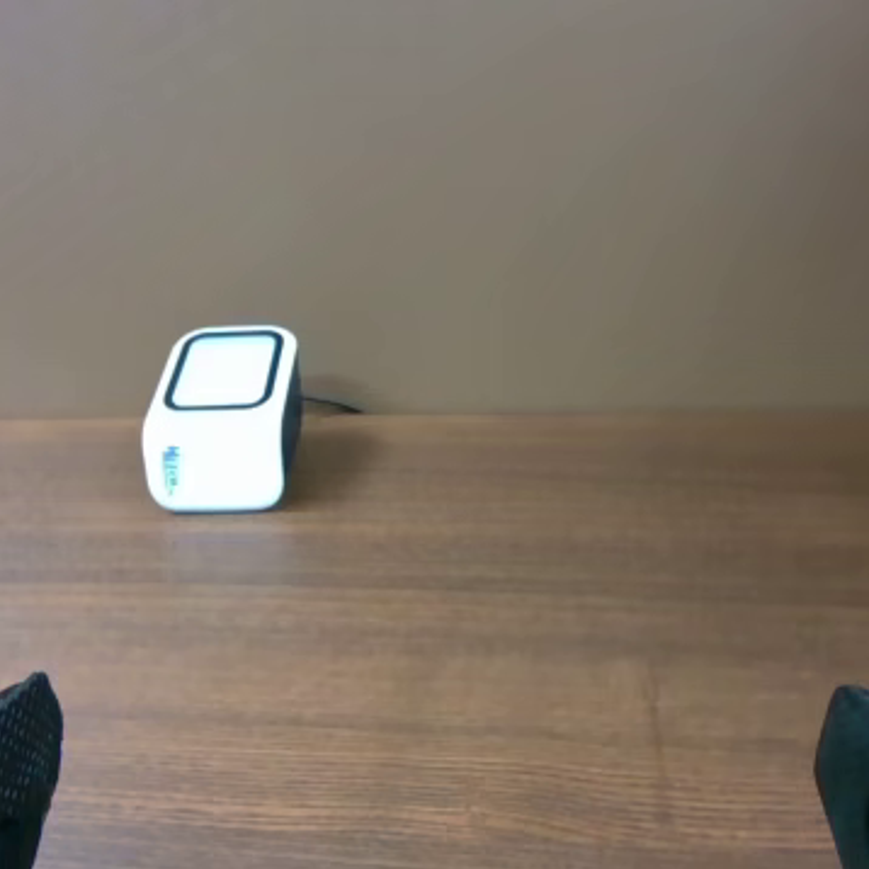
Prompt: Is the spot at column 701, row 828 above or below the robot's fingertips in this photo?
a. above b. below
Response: b. below

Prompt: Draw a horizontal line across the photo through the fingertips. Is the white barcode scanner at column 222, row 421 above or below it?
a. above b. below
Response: a. above

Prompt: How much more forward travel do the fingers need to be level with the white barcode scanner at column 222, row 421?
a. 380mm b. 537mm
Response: a. 380mm

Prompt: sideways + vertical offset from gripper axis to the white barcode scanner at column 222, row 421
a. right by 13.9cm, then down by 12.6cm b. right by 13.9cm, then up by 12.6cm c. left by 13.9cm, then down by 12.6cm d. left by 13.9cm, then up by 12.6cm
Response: c. left by 13.9cm, then down by 12.6cm

